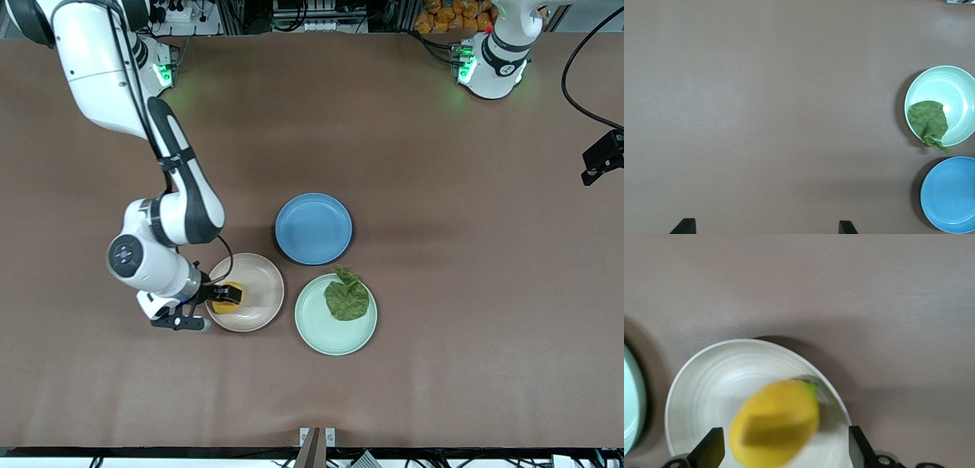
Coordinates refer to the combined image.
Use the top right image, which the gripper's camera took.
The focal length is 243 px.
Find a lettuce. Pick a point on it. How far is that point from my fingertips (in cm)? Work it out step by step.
Where the fingertips would meet: at (768, 232), depth ≈ 16.4 cm
Lettuce: at (929, 120), depth ≈ 60.7 cm
Ahead = object depth - fingertip depth = 60.7 - 16.4 = 44.3 cm
Right of the fingertips ≈ 38.0 cm
Down from the fingertips ≈ -11.3 cm
Total distance = √(ahead² + right² + down²) = √(44.3² + 38.0² + (-11.3)²) = 59.4 cm
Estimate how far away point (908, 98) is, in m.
0.596
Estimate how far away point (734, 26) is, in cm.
59.5
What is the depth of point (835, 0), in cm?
59.8
